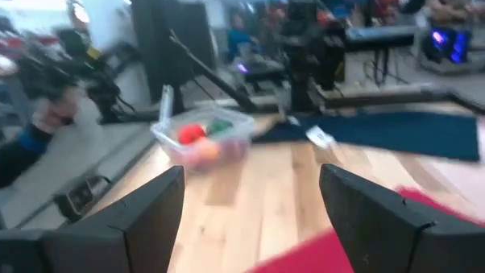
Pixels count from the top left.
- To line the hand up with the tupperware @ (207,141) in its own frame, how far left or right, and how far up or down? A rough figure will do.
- Left 0.05 m, down 0.12 m.
